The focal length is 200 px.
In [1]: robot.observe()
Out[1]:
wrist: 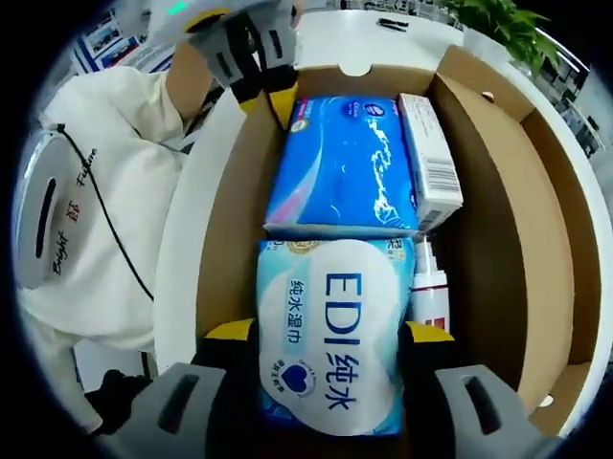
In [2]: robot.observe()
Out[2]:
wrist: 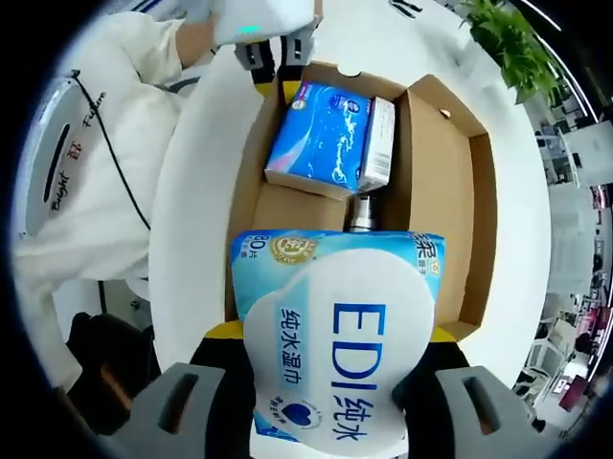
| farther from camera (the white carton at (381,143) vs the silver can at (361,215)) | The silver can |
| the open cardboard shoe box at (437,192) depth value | 19.5 centimetres |
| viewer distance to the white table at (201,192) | 22.9 centimetres |
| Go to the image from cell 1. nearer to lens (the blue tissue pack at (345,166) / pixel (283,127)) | The blue tissue pack at (345,166) |
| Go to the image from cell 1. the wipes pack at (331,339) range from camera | 8.8 centimetres |
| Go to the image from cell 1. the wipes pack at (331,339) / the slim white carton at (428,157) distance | 12.4 centimetres |
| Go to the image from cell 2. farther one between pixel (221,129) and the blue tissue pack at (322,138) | Pixel (221,129) |
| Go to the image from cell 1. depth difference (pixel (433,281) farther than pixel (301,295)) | 2.0 centimetres |
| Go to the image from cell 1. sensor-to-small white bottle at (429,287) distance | 11.9 centimetres |
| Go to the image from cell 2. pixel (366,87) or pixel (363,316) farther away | Pixel (366,87) |
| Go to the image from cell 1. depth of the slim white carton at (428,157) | 11.4 centimetres |
